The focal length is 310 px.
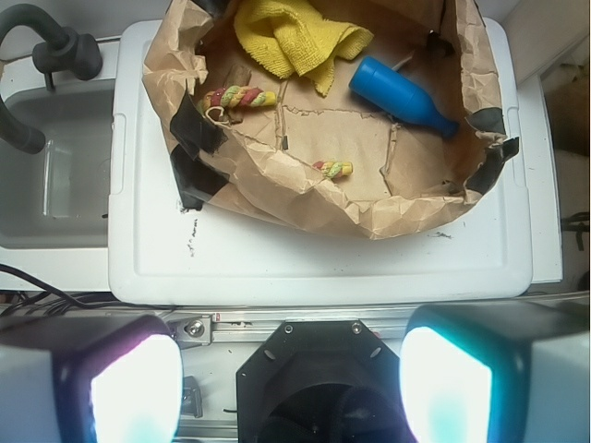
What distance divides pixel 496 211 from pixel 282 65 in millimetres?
257

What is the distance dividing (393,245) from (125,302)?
269 mm

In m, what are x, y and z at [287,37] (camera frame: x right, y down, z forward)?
(0.006, -0.172, 0.270)

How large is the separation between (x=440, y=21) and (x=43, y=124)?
418mm

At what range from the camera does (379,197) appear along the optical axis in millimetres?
295

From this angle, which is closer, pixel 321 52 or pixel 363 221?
pixel 363 221

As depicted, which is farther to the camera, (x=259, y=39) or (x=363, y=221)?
(x=259, y=39)

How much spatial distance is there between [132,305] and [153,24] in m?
0.295

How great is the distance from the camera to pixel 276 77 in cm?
30.6

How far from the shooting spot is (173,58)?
202 mm

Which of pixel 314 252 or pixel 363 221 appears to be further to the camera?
pixel 314 252

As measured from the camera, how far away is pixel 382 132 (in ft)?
0.987

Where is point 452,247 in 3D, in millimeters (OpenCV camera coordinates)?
(168, 21, 291)

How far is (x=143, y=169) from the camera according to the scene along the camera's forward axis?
0.300 metres

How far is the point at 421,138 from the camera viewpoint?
0.297 m

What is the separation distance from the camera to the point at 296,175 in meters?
0.186

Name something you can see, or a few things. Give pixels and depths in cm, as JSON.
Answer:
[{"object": "cloth", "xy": [291, 38], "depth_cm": 26.9}]

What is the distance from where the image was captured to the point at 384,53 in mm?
298
